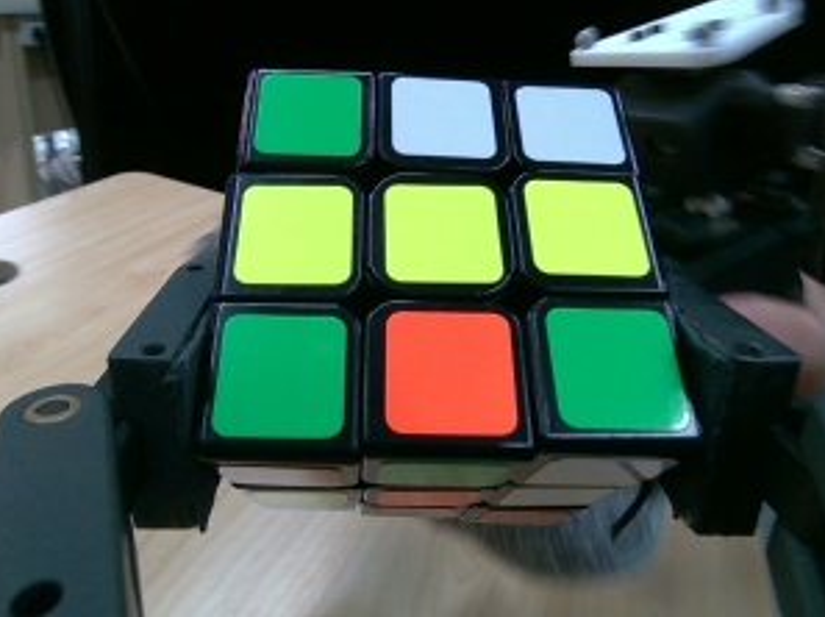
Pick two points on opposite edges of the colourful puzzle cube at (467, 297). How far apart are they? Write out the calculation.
Real size ~ 6.3 cm
Opposite edges: (219, 279), (668, 313)
Size in pixels = sqrt((668 - 219)**2 + (313 - 279)**2) = 450 px
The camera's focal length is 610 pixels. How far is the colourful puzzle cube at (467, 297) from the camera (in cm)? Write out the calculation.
Distance from the camera = focal length * real size / size in pixels = 610 * 6.3 / 450 = 8.5 cm
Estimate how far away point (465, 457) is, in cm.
7.5
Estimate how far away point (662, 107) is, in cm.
17.5
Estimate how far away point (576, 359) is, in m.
0.079
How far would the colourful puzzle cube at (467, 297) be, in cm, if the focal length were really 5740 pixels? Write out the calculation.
Distance from the camera = focal length * real size / size in pixels = 5740 * 6.3 / 450 = 80.4 cm
